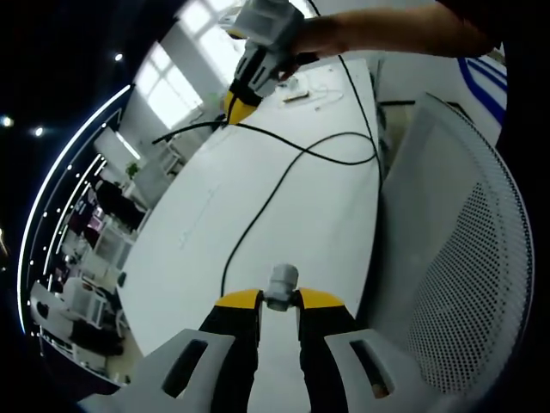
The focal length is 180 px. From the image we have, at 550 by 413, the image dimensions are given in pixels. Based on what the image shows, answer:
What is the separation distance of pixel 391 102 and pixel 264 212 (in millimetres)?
2246

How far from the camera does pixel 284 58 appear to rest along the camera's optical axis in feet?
0.514

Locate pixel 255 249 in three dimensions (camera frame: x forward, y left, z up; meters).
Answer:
(0.412, 0.052, -0.098)

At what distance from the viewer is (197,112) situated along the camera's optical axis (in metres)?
2.824

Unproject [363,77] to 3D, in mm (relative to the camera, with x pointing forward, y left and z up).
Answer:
(798, -516, 792)

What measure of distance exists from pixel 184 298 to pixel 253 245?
26.4 cm

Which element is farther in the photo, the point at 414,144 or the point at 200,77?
the point at 200,77

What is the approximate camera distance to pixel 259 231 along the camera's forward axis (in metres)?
0.441

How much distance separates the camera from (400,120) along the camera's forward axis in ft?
4.671

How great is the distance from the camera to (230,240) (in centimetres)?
47.0

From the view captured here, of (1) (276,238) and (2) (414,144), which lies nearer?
(2) (414,144)

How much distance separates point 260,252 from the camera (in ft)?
1.312

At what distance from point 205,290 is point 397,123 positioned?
205.5 cm

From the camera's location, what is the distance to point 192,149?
306.7 cm

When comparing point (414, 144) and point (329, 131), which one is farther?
point (329, 131)

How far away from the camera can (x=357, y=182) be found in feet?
1.274

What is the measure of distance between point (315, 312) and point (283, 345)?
0.255 m

